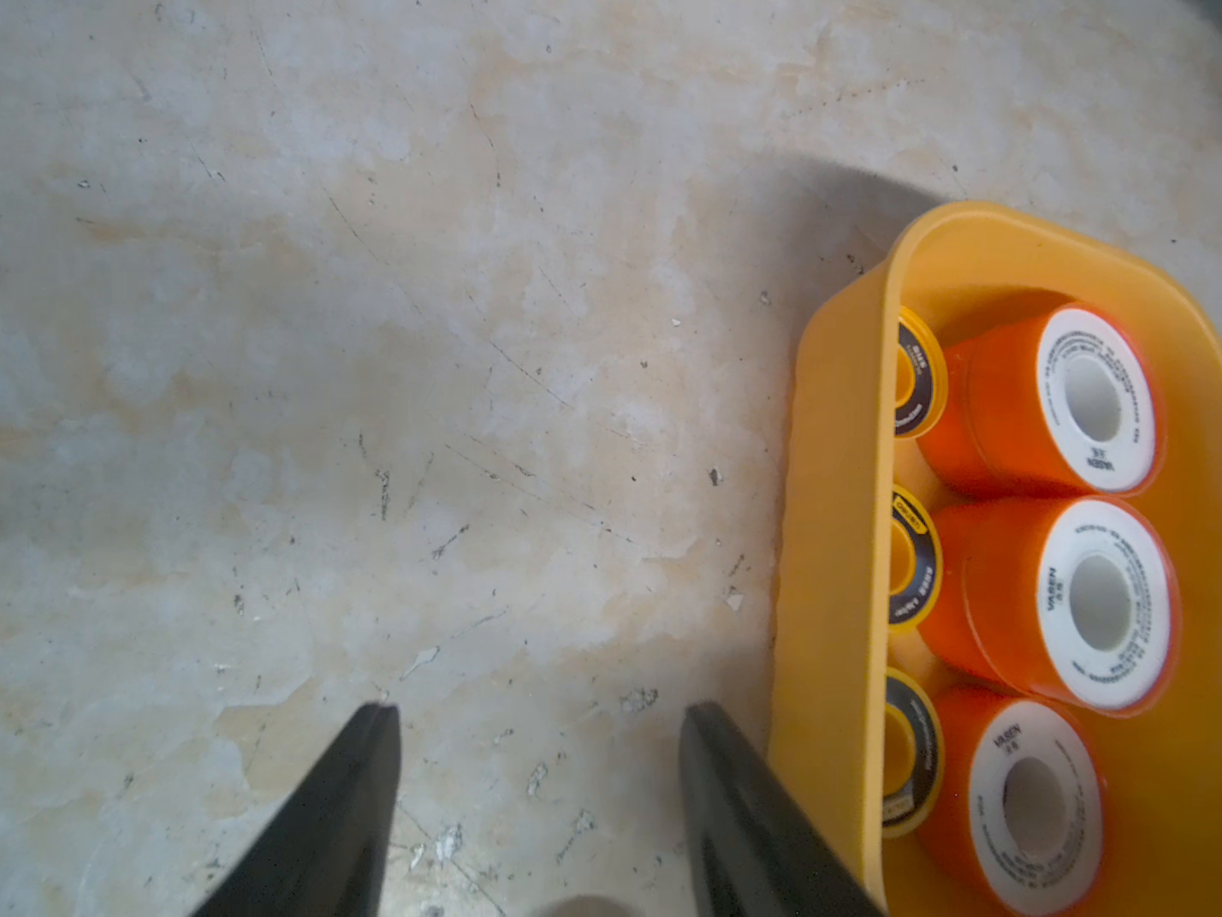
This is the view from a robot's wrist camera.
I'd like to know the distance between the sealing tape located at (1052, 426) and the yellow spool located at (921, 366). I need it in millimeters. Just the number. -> 47
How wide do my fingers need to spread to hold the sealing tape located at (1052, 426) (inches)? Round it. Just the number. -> 3
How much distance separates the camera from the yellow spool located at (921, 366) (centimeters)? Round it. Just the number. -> 24
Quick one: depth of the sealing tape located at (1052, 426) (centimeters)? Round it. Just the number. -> 21
